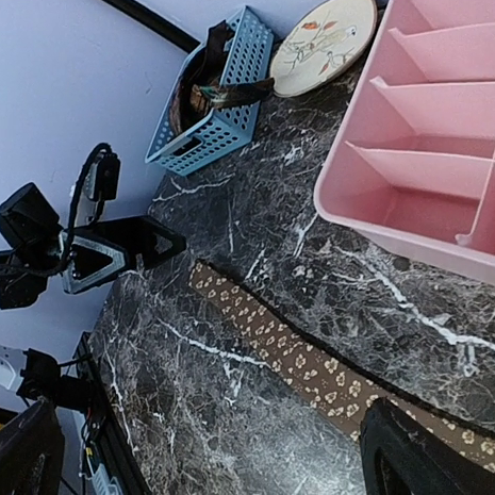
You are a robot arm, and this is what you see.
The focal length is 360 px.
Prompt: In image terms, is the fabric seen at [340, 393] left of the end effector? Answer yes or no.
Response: no

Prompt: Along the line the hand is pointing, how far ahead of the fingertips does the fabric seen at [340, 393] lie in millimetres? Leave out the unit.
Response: 114

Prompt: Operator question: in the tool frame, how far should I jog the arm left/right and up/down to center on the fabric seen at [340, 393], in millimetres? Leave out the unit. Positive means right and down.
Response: 98, 126

